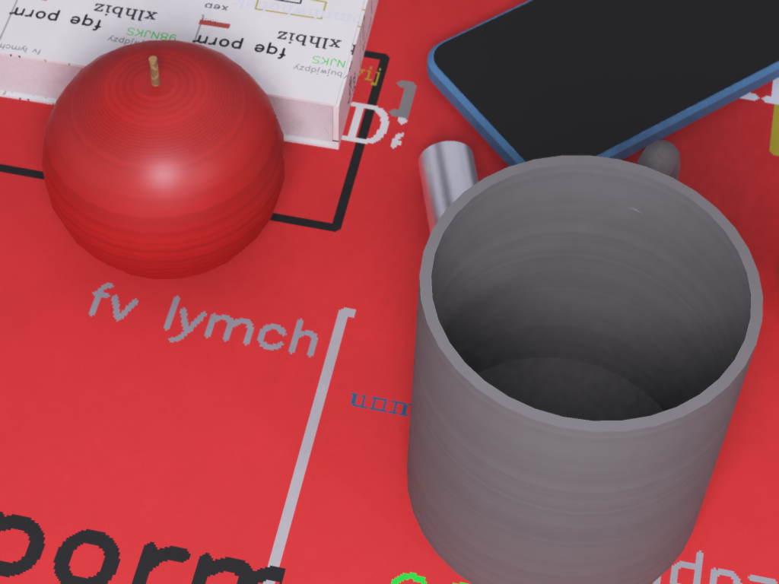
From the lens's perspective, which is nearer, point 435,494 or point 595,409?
point 435,494

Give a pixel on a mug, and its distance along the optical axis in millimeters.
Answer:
[577,338], 534 millimeters

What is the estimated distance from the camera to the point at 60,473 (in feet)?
1.70

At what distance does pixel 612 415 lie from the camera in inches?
20.93

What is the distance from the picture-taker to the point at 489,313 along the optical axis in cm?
51.6

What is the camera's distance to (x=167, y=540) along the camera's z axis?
507mm

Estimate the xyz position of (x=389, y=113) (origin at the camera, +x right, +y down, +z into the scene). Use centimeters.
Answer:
(0.0, -6.1, 60.7)

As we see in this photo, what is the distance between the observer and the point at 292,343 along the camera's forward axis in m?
0.55

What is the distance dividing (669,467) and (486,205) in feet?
0.28

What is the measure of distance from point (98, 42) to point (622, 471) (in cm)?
25.4

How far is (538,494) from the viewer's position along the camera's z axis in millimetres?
448

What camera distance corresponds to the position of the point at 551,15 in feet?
2.05

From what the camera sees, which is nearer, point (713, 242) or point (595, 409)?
point (713, 242)

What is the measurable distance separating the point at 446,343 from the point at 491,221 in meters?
0.06

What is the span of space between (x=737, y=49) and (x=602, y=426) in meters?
0.24

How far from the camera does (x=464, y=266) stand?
0.48 metres

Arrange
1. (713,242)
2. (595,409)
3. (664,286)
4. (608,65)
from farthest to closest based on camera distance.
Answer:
(608,65) → (595,409) → (664,286) → (713,242)

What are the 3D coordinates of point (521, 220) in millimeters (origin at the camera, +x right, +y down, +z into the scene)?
(36, -20, 485)
